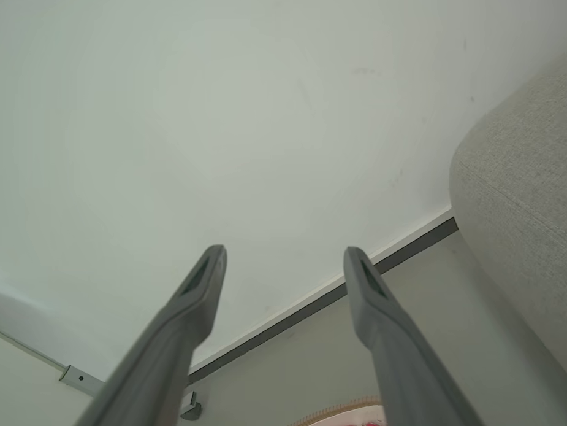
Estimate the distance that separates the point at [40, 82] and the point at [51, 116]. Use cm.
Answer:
6.2
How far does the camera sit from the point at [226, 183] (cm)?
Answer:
66.4
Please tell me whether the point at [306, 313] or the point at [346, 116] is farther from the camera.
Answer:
point at [306, 313]
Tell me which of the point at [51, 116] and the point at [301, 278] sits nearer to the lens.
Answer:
point at [51, 116]
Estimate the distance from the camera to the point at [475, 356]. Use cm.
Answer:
48.6
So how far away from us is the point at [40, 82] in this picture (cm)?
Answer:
57.3
